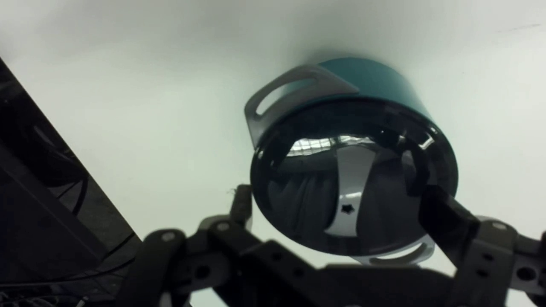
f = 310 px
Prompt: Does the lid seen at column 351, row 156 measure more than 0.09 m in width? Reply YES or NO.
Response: YES

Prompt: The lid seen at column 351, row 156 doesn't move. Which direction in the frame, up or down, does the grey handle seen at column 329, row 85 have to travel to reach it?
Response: down

